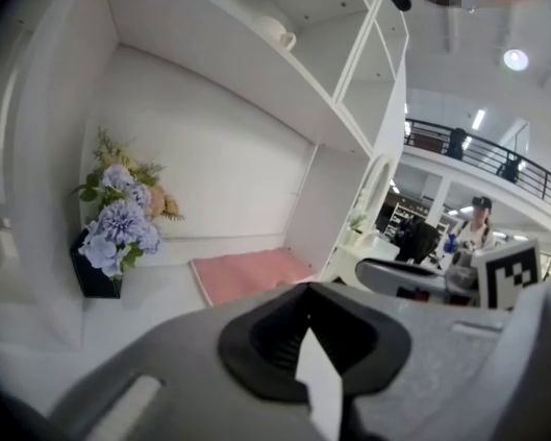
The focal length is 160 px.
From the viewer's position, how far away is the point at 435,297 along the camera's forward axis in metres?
0.092

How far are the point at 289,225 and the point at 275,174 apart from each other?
0.251 m

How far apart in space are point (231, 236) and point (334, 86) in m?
0.539

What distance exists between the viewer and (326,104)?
240 millimetres

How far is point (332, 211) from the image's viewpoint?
0.561 meters

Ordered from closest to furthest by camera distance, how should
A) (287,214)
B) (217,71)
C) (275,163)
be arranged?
(217,71)
(275,163)
(287,214)

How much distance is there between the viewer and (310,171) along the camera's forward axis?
0.629 meters

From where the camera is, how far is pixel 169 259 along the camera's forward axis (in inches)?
16.90

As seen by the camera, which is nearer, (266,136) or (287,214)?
(266,136)

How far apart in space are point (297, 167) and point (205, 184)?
0.371 m

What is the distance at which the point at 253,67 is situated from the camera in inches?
7.71

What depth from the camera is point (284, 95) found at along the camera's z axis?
0.269 m

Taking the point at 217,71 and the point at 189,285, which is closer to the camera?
the point at 217,71

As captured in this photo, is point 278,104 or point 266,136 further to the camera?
point 266,136

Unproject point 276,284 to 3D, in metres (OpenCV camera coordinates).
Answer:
(0.000, 0.222, 0.536)

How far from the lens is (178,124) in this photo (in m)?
0.314

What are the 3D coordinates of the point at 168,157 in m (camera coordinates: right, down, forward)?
(-0.266, -0.145, 0.337)

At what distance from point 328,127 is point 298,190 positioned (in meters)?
0.353

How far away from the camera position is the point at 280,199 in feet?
2.143

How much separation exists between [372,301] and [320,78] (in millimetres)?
376

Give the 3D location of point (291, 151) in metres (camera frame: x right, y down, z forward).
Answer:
(0.056, -0.265, 0.568)

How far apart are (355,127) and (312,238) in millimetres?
435

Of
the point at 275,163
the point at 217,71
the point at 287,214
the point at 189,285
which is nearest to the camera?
the point at 217,71
